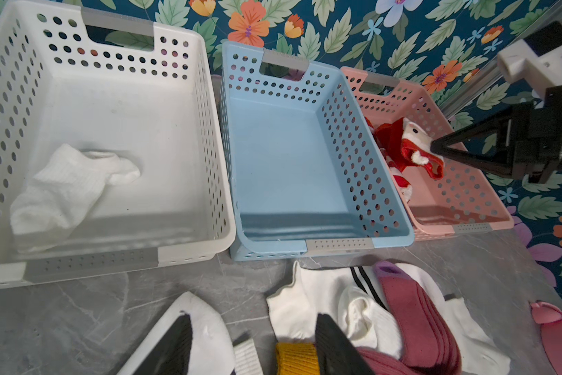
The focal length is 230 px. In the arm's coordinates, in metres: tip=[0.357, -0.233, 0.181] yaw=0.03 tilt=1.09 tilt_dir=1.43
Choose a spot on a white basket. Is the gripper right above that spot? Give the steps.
White basket: at (55, 88)
Where the gripper would land: (206, 345)
Error right in the picture ≈ -0.234 m
Error up in the picture ≈ 0.268 m
Picture right, in the arm's axes = (cos(yaw), sin(yaw)) = (cos(0.03), sin(0.03)) = (1.000, 0.030)
Picture up, in the arm's axes = (-sin(yaw), cos(yaw)) = (-0.030, 1.000)
Move = error right · picture right + error up · picture up = -0.234 · (1.000, 0.030) + 0.268 · (-0.030, 1.000) = (-0.242, 0.261) m
Goal = tip + move = (0.357, -0.233) + (-0.242, 0.261) = (0.115, 0.028) m
Distance to move = √((-0.242)² + 0.261²) = 0.356 m
Lined up (within 0.02 m)? 0.356 ≥ 0.02, so no
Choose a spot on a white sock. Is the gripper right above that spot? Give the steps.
White sock: at (55, 201)
Where the gripper would land: (206, 345)
Error right in the picture ≈ -0.155 m
Error up in the picture ≈ 0.102 m
Picture right, in the arm's axes = (cos(yaw), sin(yaw)) = (cos(0.03), sin(0.03)) = (1.000, 0.030)
Picture up, in the arm's axes = (-sin(yaw), cos(yaw)) = (-0.030, 1.000)
Move = error right · picture right + error up · picture up = -0.155 · (1.000, 0.030) + 0.102 · (-0.030, 1.000) = (-0.158, 0.097) m
Goal = tip + move = (0.357, -0.233) + (-0.158, 0.097) = (0.199, -0.136) m
Distance to move = √((-0.158)² + 0.097²) = 0.185 m
Lined up (within 0.02 m)? 0.185 ≥ 0.02, so no
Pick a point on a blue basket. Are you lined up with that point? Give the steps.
Blue basket: at (318, 202)
Where the gripper would land: (206, 345)
Error right in the picture ≈ 0.145 m
Error up in the picture ≈ 0.177 m
Picture right, in the arm's axes = (cos(yaw), sin(yaw)) = (cos(0.03), sin(0.03)) = (1.000, 0.030)
Picture up, in the arm's axes = (-sin(yaw), cos(yaw)) = (-0.030, 1.000)
Move = error right · picture right + error up · picture up = 0.145 · (1.000, 0.030) + 0.177 · (-0.030, 1.000) = (0.140, 0.181) m
Goal = tip + move = (0.357, -0.233) + (0.140, 0.181) = (0.497, -0.052) m
Distance to move = √(0.140² + 0.181²) = 0.229 m
Lined up (within 0.02 m)? 0.229 ≥ 0.02, so no
